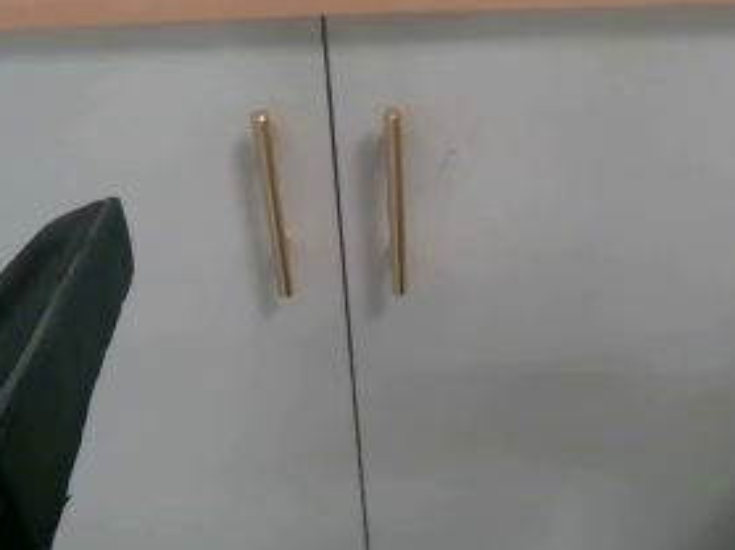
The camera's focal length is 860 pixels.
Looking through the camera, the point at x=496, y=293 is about sixty-five centimetres away.
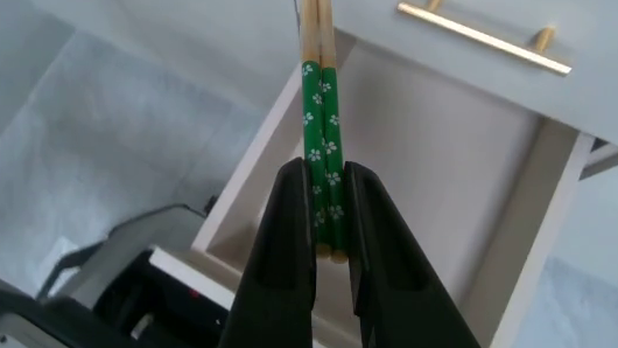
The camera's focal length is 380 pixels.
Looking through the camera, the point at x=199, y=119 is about one hundred four centimetres away.
